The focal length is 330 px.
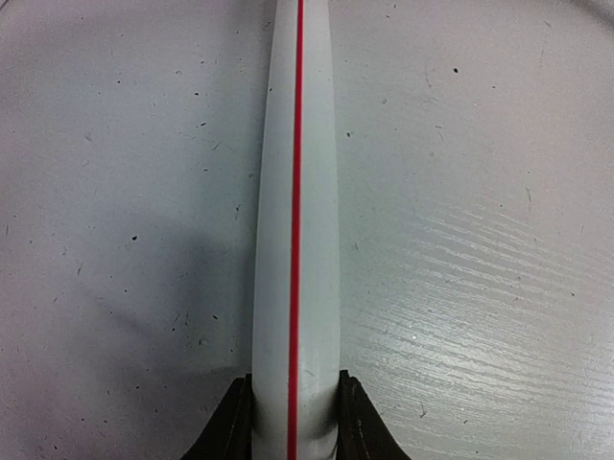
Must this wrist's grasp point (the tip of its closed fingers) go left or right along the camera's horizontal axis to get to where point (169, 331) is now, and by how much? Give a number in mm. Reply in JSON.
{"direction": "left", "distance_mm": 46}

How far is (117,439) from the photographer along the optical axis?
92 millimetres

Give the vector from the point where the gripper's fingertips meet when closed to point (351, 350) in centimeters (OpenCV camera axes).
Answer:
(1.7, -1.1, 0.5)

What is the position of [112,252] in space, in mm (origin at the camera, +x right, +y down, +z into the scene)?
(-74, 11, 115)

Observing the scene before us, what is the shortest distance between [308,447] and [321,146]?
0.10 m

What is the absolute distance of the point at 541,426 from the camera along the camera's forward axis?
0.271ft

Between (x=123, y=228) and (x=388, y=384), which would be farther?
(x=123, y=228)

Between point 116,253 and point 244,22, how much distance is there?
132 millimetres

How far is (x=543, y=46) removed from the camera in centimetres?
13.8

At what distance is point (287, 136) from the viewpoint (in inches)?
4.48

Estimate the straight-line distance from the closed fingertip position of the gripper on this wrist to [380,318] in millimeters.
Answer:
34

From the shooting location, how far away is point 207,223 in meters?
0.12

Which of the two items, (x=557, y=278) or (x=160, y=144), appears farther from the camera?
(x=160, y=144)

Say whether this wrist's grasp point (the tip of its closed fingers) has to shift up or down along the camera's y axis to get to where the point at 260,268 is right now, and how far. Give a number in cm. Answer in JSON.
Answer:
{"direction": "up", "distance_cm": 3.8}

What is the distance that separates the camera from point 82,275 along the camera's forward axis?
11.3cm

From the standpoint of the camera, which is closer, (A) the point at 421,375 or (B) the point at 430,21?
(A) the point at 421,375

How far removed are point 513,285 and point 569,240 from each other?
0.04 m

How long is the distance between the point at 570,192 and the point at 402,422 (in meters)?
0.12

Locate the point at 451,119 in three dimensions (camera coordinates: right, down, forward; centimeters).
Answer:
(6.4, -4.4, 12.3)

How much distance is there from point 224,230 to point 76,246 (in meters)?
0.07

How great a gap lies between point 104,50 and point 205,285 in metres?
0.16

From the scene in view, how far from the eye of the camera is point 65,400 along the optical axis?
96mm

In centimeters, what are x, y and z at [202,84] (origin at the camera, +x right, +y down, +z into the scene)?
(-4.4, -6.4, 13.8)

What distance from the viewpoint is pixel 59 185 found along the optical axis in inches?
5.02

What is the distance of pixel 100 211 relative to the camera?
0.397 ft
